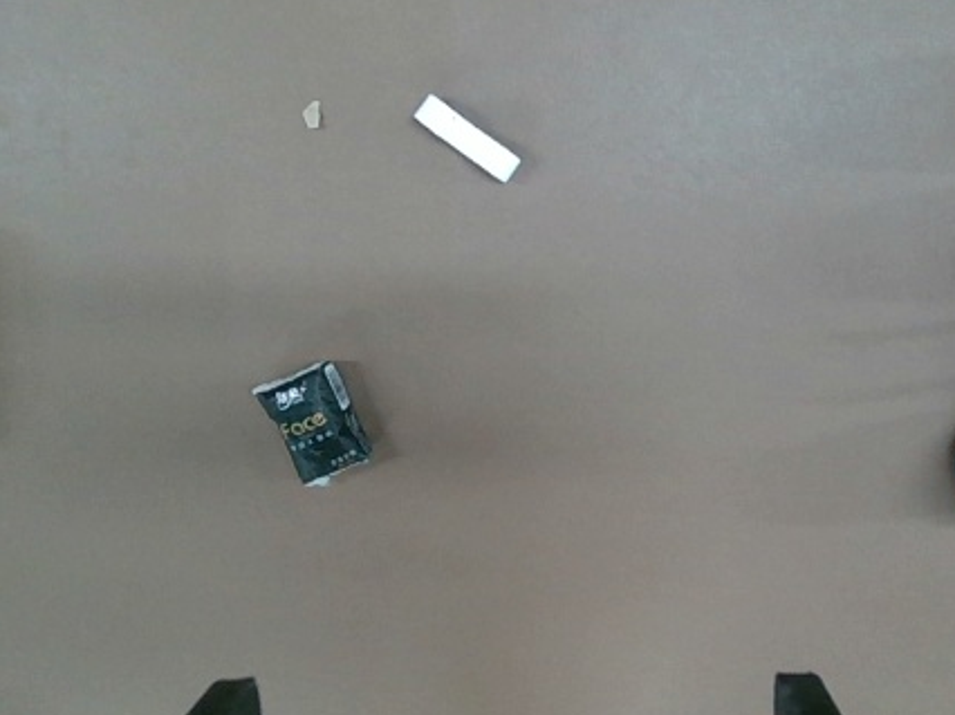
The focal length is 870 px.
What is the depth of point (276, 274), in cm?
58.9
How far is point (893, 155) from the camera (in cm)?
56.4
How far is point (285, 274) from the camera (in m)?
0.589
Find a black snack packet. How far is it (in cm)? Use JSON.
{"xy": [314, 424], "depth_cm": 57.5}
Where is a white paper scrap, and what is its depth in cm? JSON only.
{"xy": [465, 137], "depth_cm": 55.2}
